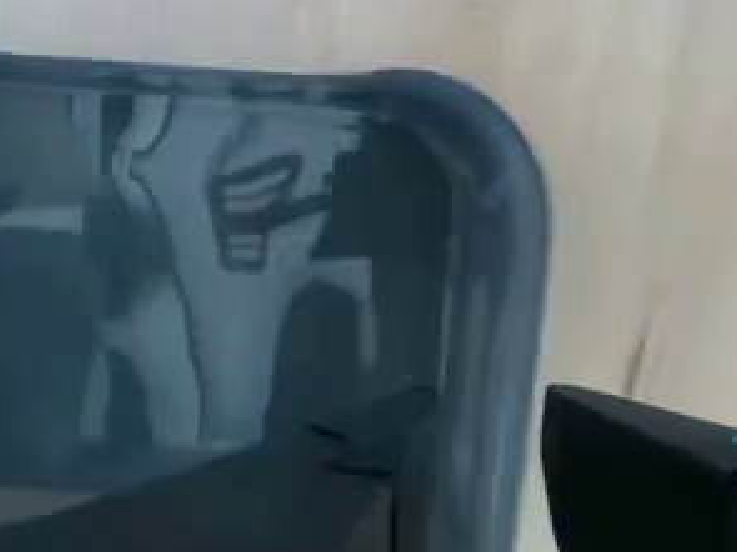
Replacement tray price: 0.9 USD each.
Prompt: What's the depth to point (x=655, y=528), in centimeters?
Response: ~7.0 cm

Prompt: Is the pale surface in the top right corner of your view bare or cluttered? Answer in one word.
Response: Bare

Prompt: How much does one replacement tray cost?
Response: 0.9 USD

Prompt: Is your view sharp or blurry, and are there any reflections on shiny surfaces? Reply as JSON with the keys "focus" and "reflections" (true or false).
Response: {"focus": "blurry", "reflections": true}

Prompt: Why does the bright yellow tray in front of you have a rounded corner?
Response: The tray with the rounded corner is dark blue-grey, not bright yellow, and the photo doesn't show why it has that shape.

Prompt: Can you tell if point (x=370, y=363) is more than 15 cm away from the camera? True or false?
Response: true

